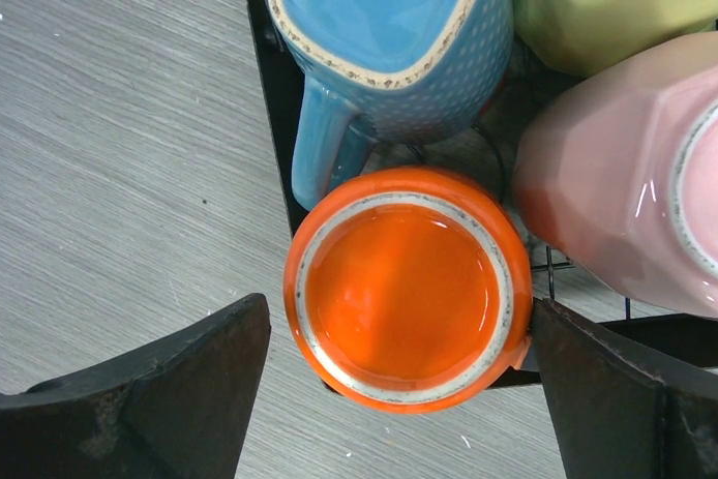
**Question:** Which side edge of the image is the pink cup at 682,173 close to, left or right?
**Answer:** right

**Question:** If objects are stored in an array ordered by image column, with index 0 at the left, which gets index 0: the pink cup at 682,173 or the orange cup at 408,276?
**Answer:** the orange cup

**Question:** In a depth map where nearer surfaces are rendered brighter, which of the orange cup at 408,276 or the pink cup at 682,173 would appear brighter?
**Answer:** the pink cup

